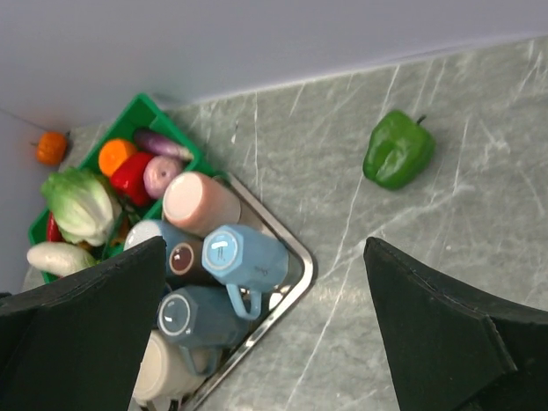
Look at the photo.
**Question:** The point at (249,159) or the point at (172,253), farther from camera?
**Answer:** the point at (249,159)

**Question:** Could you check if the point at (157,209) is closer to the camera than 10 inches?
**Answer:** no

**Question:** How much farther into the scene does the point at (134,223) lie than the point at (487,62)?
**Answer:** 6.5 inches

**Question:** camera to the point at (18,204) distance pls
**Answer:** 30.8 inches

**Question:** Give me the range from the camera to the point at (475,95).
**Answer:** 17.4 inches

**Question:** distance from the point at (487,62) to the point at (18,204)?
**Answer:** 37.2 inches

